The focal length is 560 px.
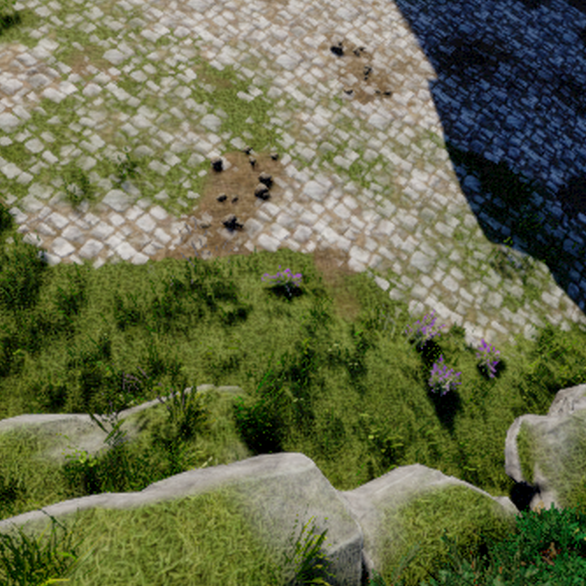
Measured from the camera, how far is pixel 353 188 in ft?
40.2

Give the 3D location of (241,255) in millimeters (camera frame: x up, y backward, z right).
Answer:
(791, -11173, -927)

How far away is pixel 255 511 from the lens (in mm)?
6414

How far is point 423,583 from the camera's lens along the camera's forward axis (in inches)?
256

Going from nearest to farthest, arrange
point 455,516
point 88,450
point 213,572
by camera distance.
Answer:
point 213,572 < point 455,516 < point 88,450

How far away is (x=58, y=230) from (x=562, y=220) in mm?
10900

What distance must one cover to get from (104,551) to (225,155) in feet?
27.3

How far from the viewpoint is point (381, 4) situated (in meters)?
15.3

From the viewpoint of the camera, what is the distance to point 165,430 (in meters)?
8.96

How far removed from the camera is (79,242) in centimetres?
1090

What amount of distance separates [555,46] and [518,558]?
15.6 m

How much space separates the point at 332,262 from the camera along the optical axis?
11389 millimetres

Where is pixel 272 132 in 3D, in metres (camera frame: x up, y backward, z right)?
(3.69, -12.64, -0.40)

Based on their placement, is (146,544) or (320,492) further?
(320,492)

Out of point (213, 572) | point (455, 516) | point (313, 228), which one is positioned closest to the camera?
point (213, 572)

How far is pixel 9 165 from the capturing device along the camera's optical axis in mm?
11433

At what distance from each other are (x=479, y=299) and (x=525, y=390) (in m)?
2.19

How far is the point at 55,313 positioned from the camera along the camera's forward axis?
33.3 ft

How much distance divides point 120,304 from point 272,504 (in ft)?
17.4

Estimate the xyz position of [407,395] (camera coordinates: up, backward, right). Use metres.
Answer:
(-1.76, -9.90, 2.07)

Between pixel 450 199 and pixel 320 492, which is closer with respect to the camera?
pixel 320 492

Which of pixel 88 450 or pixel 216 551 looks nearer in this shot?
pixel 216 551

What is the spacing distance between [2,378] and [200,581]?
5532 millimetres
